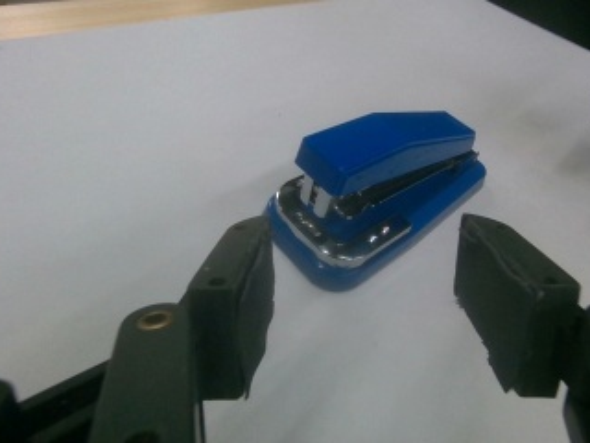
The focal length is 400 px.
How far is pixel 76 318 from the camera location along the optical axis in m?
0.151

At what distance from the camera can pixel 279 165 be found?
0.223 meters

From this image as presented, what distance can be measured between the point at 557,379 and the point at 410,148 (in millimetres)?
109

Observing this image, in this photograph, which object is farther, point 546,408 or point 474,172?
point 474,172

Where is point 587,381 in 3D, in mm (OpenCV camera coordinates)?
(47, 26, 60)

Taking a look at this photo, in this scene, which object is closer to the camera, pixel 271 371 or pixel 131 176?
pixel 271 371

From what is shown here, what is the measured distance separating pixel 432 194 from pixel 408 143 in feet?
0.174

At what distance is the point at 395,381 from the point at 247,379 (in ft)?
0.297

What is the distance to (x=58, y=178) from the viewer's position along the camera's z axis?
0.195 m

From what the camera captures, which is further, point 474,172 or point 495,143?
point 495,143

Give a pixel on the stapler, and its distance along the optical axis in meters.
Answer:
(378, 198), 0.178 meters

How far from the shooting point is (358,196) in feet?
0.568

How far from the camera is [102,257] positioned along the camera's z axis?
6.67 inches

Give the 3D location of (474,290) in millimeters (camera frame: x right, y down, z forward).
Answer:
(41, 16, 88)

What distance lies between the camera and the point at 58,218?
18.0cm

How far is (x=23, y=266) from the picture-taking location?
0.162 meters

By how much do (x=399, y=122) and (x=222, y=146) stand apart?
102mm

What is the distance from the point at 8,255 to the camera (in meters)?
0.165
